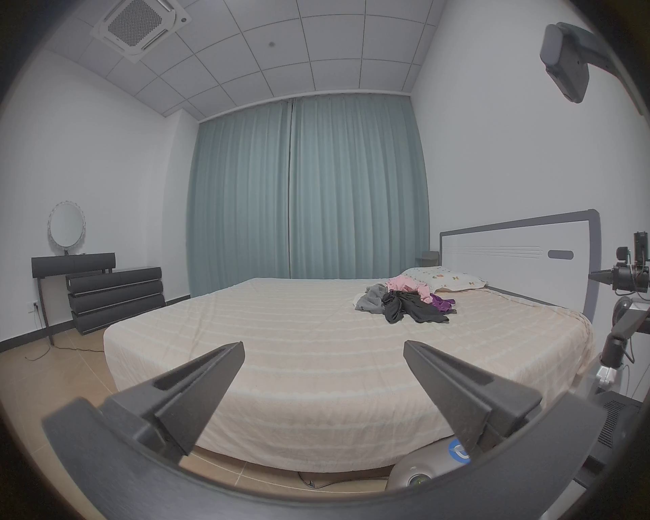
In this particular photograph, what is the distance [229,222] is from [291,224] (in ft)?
2.838

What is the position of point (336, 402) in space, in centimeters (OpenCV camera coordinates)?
(2.4, 29.2, 29.6)

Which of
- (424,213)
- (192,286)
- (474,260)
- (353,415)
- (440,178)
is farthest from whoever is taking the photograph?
(192,286)

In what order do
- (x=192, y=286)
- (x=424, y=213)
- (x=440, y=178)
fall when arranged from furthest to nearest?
(x=192, y=286)
(x=424, y=213)
(x=440, y=178)

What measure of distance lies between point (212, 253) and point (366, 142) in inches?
97.89

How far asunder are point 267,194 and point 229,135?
1.228m

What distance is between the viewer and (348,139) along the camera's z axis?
1.919m

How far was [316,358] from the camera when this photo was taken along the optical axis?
43.7cm

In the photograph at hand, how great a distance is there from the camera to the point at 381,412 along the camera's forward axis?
275mm

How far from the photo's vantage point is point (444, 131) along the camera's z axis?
127.7 centimetres

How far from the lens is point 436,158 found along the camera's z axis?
1553 mm

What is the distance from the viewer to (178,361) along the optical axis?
13.92 inches

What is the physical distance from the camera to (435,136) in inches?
57.68

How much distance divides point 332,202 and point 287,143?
3.326 ft

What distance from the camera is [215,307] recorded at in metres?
0.808

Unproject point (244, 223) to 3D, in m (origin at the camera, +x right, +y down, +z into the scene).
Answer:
(-1.012, -0.464, 2.096)

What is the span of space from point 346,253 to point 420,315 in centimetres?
139.9

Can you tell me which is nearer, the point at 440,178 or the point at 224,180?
the point at 440,178

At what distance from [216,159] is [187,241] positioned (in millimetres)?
1279

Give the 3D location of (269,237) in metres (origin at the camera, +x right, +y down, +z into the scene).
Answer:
(-0.662, -0.270, 2.074)

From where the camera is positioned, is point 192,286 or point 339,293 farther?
point 192,286

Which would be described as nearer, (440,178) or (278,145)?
(440,178)

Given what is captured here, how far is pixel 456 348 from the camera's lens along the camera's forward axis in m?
0.403
